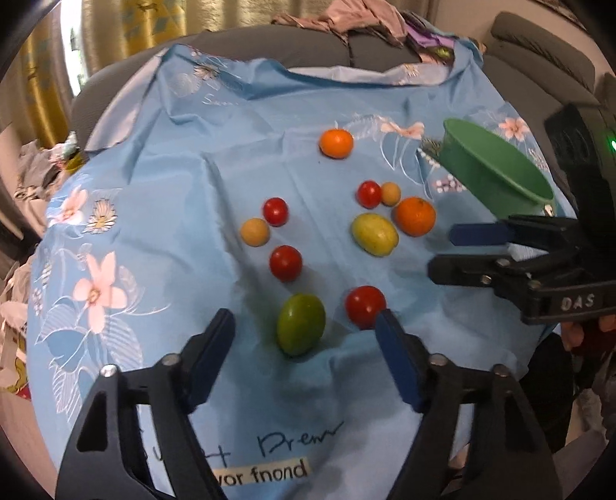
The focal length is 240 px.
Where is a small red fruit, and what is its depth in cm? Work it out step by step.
Location: (285, 264)
Opposite edges: (285, 245), (285, 282)
Size in the image = 282 − 245 = 37 px
True size ≈ 3.0 cm
Depth = focal length × true size ÷ size in the image = 240 × 3.0 ÷ 37 = 19.5 cm
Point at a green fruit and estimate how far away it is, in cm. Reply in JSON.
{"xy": [300, 329], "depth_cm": 14.5}
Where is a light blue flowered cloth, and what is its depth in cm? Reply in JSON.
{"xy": [142, 252], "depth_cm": 19.2}
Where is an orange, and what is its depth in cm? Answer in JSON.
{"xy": [414, 215], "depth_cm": 21.0}
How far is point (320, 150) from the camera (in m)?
0.312
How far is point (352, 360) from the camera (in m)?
0.130
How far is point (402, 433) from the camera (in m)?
0.114
